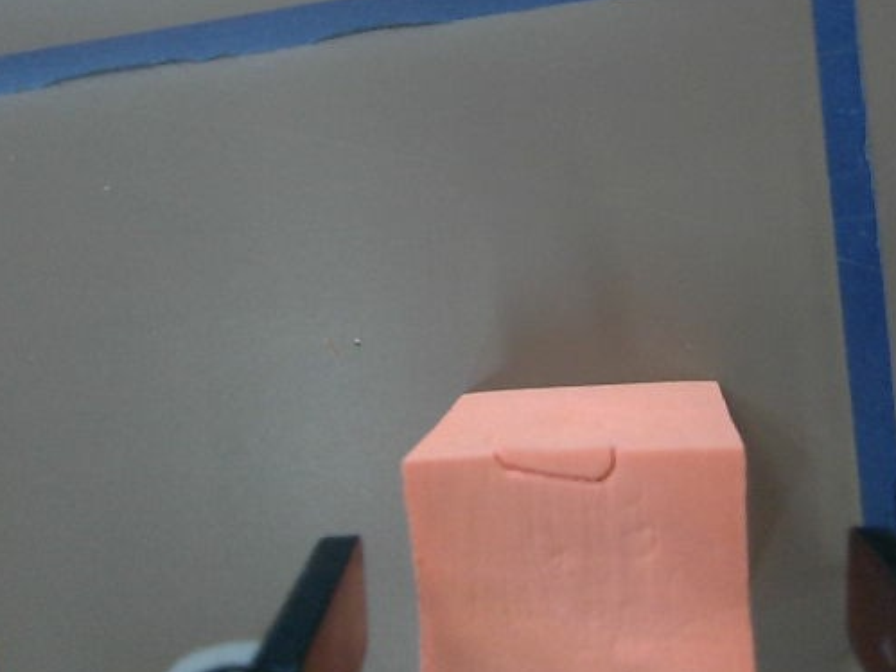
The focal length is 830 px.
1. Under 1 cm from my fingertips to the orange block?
no
